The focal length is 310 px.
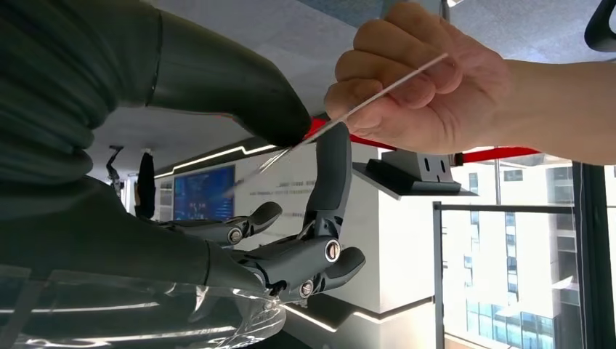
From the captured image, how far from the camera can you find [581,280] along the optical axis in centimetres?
280.5

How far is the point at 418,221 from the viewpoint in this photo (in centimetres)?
388.2

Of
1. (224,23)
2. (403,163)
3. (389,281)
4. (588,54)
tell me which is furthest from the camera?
(389,281)

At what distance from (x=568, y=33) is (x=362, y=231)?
2.372 metres

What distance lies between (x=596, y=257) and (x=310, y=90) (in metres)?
3.053

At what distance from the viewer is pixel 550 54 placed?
241.5 centimetres

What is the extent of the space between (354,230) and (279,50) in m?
2.086

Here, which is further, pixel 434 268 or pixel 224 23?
pixel 434 268

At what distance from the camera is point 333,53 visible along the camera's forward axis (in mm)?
2375

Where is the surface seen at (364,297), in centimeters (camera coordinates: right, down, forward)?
(62.0, 127.9, 337.6)

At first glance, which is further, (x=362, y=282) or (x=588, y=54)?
(x=362, y=282)

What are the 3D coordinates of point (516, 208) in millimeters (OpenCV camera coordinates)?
(2335, 330, 3462)

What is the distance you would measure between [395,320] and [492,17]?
2928 mm

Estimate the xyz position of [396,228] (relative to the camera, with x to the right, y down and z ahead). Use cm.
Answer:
(101.5, 56.3, 352.4)

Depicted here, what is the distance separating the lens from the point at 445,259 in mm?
4056

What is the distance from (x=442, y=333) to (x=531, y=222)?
1.748m

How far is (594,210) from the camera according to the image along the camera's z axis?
2807 mm

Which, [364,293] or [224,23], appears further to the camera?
[364,293]

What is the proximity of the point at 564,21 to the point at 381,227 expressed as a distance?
220.5cm

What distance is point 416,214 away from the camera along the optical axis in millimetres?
3861

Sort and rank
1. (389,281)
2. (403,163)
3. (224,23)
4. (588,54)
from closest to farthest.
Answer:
(403,163) < (224,23) < (588,54) < (389,281)

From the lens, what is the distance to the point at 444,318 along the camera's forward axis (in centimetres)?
400.7

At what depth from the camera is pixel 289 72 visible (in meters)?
2.760
